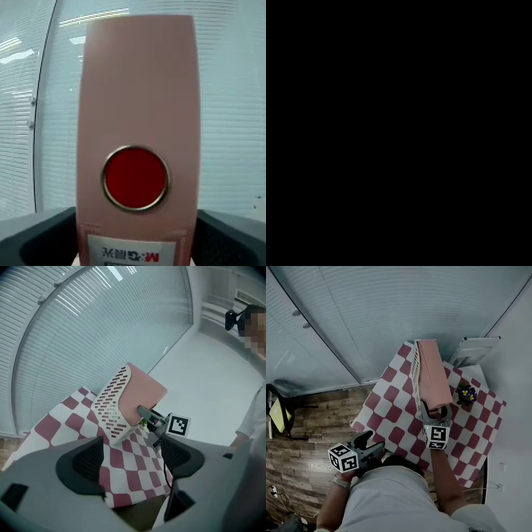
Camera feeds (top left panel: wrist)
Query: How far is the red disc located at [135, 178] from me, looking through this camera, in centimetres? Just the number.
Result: 6.4
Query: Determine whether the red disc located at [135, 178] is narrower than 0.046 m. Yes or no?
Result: yes
